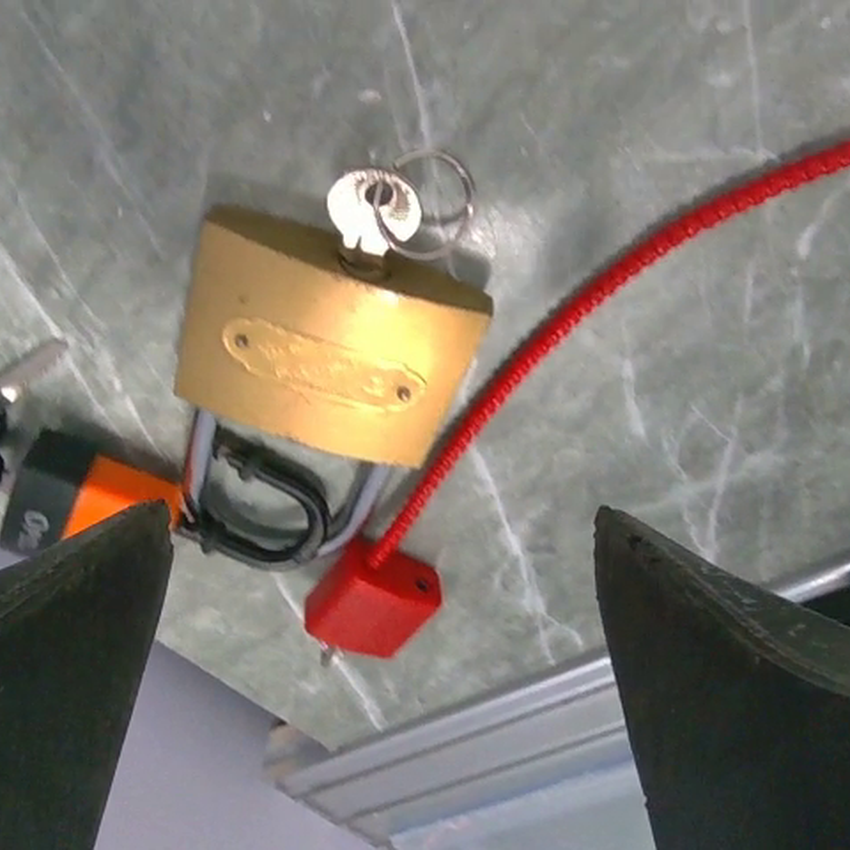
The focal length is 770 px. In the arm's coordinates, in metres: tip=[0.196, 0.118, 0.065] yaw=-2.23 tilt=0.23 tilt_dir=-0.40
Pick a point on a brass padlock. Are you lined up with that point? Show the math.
Brass padlock: pixel (326, 355)
Spot straight below the gripper: (398, 389)
Gap right in the picture ≈ -0.017 m
Gap up in the picture ≈ 0.010 m
Picture right, in the arm's axes = (cos(yaw), sin(yaw)) = (cos(-2.23), sin(-2.23)) = (-0.612, -0.790)
Picture up, in the arm's axes = (-sin(yaw), cos(yaw)) = (0.790, -0.612)
Move = gap right × picture right + gap up × picture up = -0.017 × (-0.612, -0.790) + 0.010 × (0.790, -0.612) = (0.018, 0.007) m
Goal = tip + move = (0.196, 0.118) + (0.018, 0.007) = (0.214, 0.125) m
Length of the move = √(0.018² + 0.007²) = 0.019 m
Lined up (within 0.02 m)? 0.019 < 0.02, so yes
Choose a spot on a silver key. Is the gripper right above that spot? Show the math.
Silver key: pixel (367, 186)
Spot straight below the gripper: (398, 389)
Gap right in the picture ≈ -0.007 m
Gap up in the picture ≈ 0.046 m
Picture right, in the arm's axes = (cos(yaw), sin(yaw)) = (cos(-2.23), sin(-2.23)) = (-0.612, -0.790)
Picture up, in the arm's axes = (-sin(yaw), cos(yaw)) = (0.790, -0.612)
Move = gap right × picture right + gap up × picture up = -0.007 × (-0.612, -0.790) + 0.046 × (0.790, -0.612) = (0.041, -0.023) m
Goal = tip + move = (0.196, 0.118) + (0.041, -0.023) = (0.237, 0.095) m
Length of the move = √(0.041² + (-0.023)²) = 0.047 m
Lined up (within 0.02 m)? 0.047 ≥ 0.02, so no
